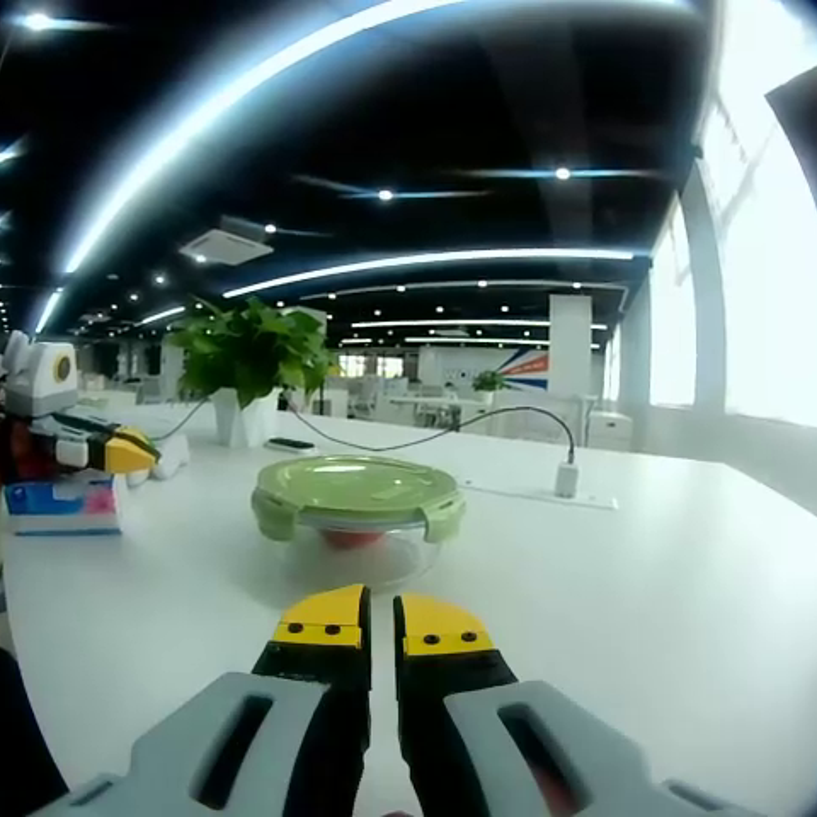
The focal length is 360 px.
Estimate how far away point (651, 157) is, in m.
1.805
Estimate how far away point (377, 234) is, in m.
3.828
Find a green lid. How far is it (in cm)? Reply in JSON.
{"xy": [348, 492], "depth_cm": 26.6}
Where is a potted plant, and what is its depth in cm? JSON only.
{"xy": [245, 353], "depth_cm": 63.9}
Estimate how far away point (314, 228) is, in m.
3.728
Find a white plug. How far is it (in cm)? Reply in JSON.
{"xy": [567, 480], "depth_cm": 48.6}
